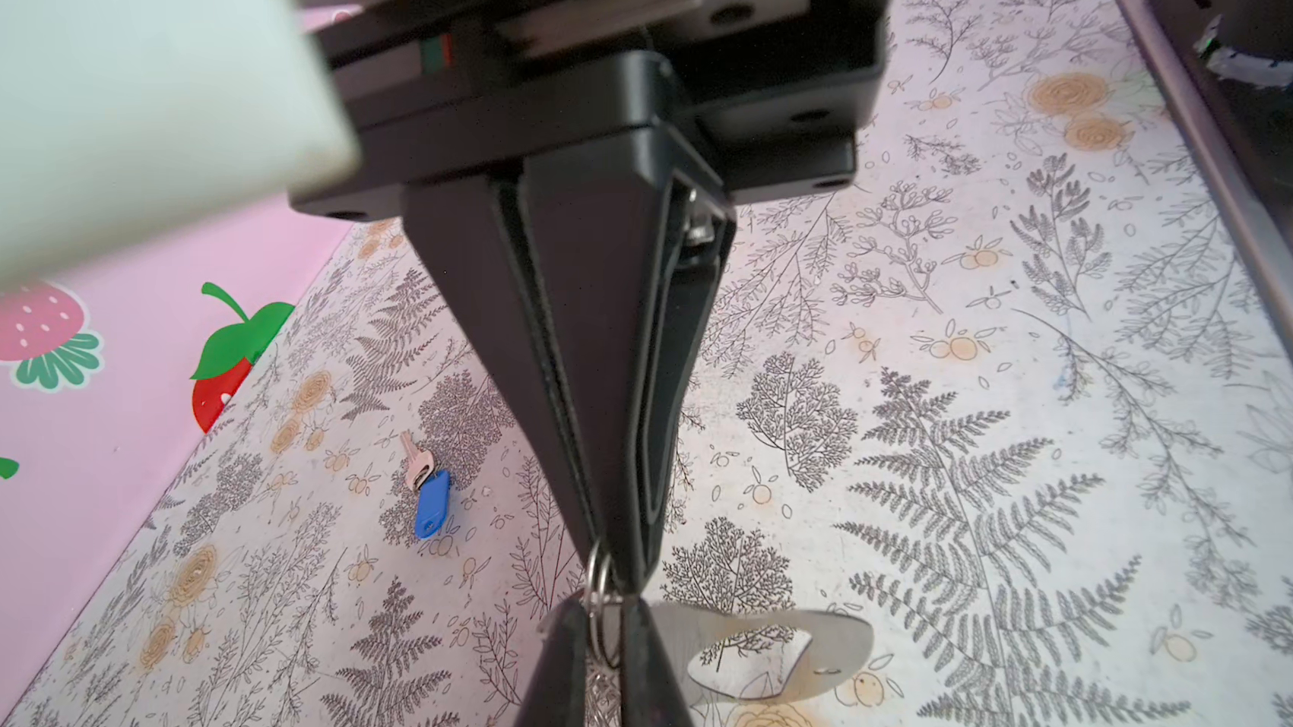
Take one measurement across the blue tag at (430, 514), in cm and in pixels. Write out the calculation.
Physical size: about 4.1 cm
Endpoints: (428, 538), (436, 471)
Apparent size = sqrt((436 - 428)^2 + (538 - 471)^2) = 67 px
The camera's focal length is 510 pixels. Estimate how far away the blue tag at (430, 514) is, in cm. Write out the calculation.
Depth = focal length * physical size / apparent size = 510 * 4.1 / 67 = 31.2 cm
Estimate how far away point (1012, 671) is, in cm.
18.4
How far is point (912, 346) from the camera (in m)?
0.267
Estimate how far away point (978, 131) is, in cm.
33.1
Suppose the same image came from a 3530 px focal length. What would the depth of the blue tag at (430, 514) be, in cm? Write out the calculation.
Depth = focal length * physical size / apparent size = 3530 * 4.1 / 67 = 216.0 cm
